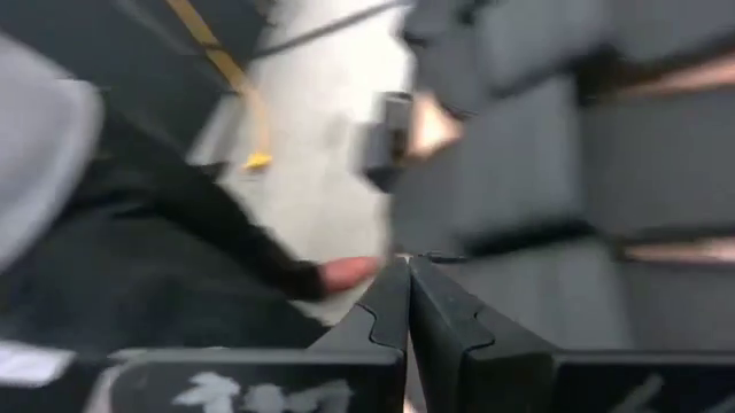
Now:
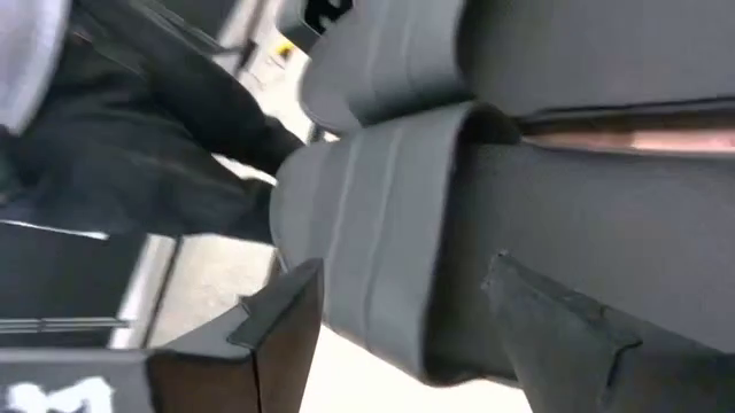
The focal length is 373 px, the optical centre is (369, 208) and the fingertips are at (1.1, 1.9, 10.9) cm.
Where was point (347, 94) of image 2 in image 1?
[451, 228]
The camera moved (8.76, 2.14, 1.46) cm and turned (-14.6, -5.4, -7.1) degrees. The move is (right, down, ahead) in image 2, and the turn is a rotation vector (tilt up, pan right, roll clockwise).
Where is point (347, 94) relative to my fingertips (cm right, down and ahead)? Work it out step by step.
Same point in image 1: (451, 228)
Lens distortion: small
With the camera's turn undone = (451, 228) rotated by (14.6, 5.4, 7.1) degrees = (493, 144)
Disparity in x = 493 - 347 = 146 px
Pixels from centre = 493 - 369 = 124 px
Depth = (focal length * move right - pixels from centre * move ahead) / disparity = (373 * 8.76 - 124 * 1.46) / 146 = (3267.48 - 181.04) / 146 = 3086.44 / 146 = 21.1 cm
Right of the camera = (x - centre x) * depth / focal length = (347 - 369) * 21.1 / 373 = -1.2 cm
Down from the camera = (y - centre y) * depth / focal length = (94 - 208) * 21.1 / 373 = -6.4 cm
From the fingertips = (right, down, depth) - fingertips = (-1.2, -6.4, 21.1) - (1.1, 1.9, 10.9) = (-2.3, -8.3, 10.2) cm
If I closed now, would that point be between the fingertips? no
